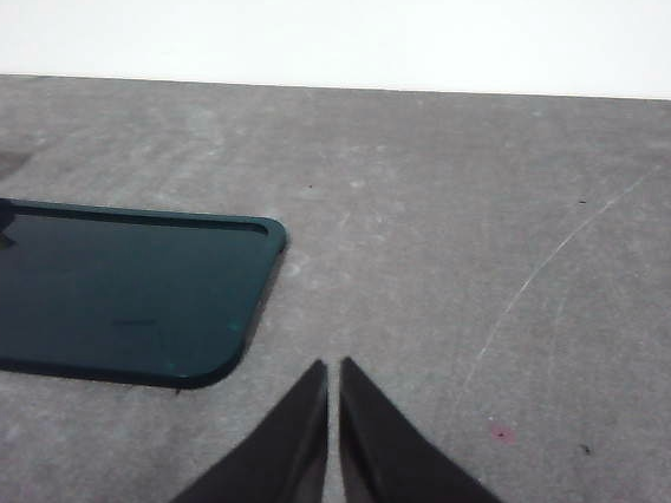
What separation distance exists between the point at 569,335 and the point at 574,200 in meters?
0.176

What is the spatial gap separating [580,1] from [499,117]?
0.518ft

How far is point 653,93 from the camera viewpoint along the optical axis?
0.647 metres

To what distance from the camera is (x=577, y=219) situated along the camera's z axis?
1.366ft

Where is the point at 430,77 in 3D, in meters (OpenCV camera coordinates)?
(0.119, -0.218, 0.668)

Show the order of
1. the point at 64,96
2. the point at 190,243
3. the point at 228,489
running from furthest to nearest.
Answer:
the point at 64,96
the point at 190,243
the point at 228,489

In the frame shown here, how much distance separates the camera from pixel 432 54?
65.4cm

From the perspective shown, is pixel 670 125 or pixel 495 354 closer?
pixel 495 354

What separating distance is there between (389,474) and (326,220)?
342mm

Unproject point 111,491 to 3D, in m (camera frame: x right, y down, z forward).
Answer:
(-0.094, 0.101, 0.225)

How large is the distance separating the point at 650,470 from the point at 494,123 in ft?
1.416

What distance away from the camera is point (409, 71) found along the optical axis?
66.8 cm

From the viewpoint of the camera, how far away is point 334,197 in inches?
17.53

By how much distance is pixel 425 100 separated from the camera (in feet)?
2.151

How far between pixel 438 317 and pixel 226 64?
0.510 meters

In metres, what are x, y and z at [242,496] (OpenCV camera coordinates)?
(-0.012, 0.033, 0.071)

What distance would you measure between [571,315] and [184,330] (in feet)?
0.745

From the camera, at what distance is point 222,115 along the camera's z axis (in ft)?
2.007

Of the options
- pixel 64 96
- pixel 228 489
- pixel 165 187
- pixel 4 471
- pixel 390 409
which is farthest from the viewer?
pixel 64 96

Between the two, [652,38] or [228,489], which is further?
[652,38]

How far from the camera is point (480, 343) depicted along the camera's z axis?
11.83 inches

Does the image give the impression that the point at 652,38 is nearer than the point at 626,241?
No

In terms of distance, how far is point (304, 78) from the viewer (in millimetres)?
689
